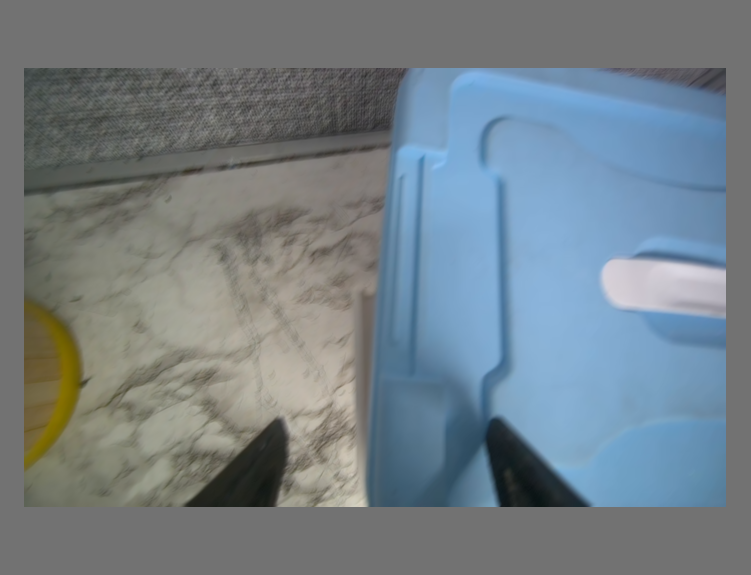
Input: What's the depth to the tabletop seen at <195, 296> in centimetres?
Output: 25 centimetres
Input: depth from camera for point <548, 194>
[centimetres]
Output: 12 centimetres
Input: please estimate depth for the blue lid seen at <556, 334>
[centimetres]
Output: 11 centimetres
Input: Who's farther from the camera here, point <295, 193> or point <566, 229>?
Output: Point <295, 193>
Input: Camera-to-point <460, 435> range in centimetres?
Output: 10 centimetres
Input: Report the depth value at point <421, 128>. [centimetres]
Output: 11 centimetres
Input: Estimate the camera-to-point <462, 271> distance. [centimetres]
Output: 11 centimetres
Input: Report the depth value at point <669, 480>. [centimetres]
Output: 11 centimetres
